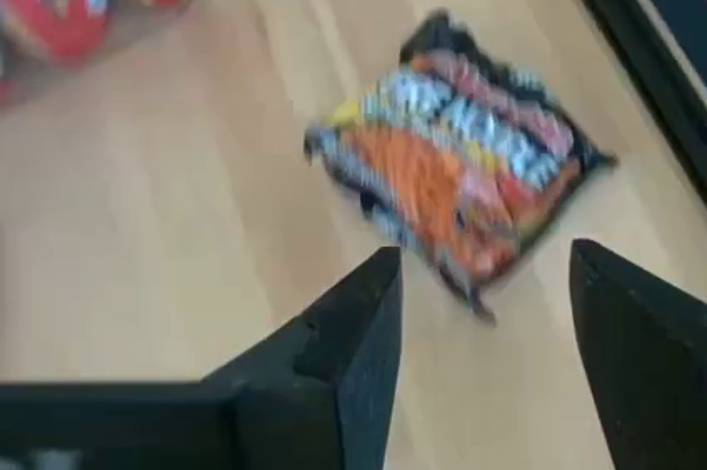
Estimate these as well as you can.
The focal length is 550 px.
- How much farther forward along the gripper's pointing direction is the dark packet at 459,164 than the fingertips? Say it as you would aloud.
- Seventeen centimetres.
